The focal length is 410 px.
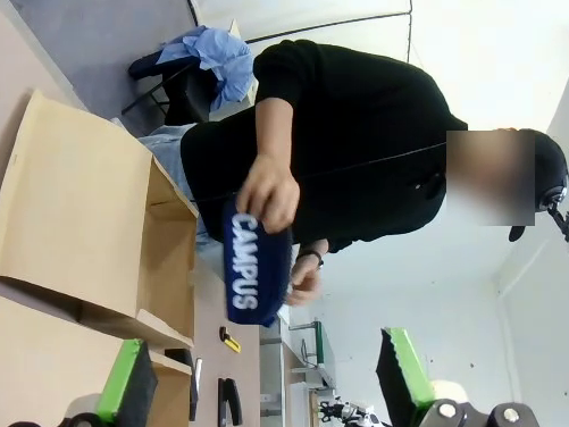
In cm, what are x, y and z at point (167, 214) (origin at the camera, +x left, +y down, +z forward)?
(19.7, 0.0, 67.6)

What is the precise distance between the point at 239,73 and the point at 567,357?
2.776 meters

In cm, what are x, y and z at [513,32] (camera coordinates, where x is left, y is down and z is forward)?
(-169.2, -133.7, 249.6)

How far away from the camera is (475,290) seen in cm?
350.9

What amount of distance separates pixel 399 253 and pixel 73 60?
115.10 inches

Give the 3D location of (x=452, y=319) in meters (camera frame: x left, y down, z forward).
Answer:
(-1.526, 0.937, 3.421)

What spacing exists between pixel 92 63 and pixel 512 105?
3.000 metres

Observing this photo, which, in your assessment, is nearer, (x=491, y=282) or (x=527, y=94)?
(x=527, y=94)

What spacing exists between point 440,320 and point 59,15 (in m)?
3.601

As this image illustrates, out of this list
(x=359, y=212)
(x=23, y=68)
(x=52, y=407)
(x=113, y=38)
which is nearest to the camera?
(x=52, y=407)

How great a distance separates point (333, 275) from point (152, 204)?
326.8 centimetres

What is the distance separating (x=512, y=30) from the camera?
8.158ft

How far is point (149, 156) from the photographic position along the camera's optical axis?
0.552m

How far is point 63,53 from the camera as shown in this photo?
1480 mm

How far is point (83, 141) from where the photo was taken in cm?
45.4

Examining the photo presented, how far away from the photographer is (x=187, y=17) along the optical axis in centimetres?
304.4

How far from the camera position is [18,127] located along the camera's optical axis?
0.392 metres

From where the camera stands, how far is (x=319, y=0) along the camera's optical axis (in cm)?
286.1

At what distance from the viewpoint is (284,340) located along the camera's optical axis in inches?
84.94

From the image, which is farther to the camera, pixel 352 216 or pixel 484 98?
pixel 484 98

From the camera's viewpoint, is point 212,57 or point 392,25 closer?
point 212,57

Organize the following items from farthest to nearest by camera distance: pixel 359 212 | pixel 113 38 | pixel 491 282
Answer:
pixel 491 282 → pixel 113 38 → pixel 359 212

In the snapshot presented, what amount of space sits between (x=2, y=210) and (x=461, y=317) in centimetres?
370.9
